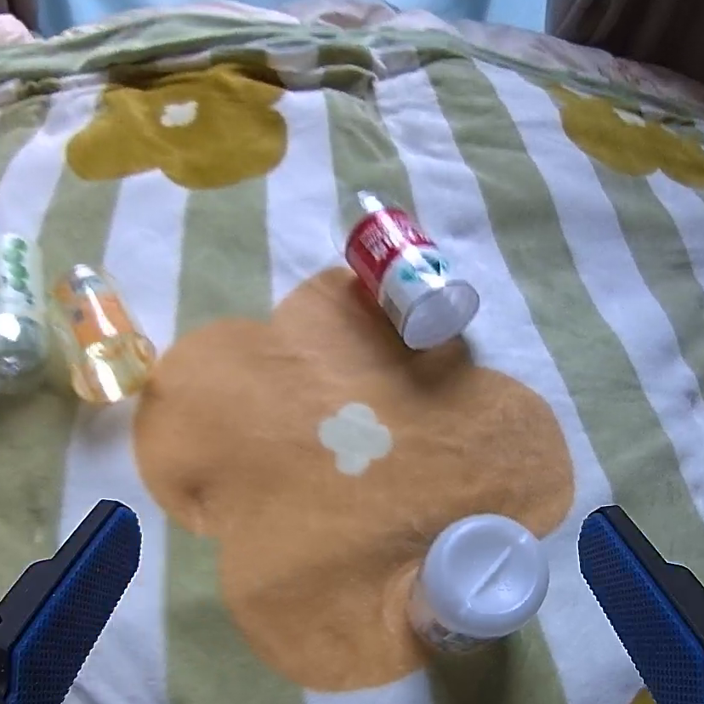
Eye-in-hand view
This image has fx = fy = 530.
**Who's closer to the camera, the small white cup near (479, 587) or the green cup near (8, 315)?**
The small white cup is in front.

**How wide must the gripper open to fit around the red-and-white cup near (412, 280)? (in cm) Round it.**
Roughly 6 centimeters.

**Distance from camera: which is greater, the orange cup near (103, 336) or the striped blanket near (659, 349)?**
The striped blanket is the farther one.

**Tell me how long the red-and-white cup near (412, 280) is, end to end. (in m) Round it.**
It measures roughly 0.12 meters.

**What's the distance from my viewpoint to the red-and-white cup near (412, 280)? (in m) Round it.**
Roughly 0.37 meters.

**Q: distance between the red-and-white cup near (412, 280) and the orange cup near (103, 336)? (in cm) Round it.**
About 22 centimeters.

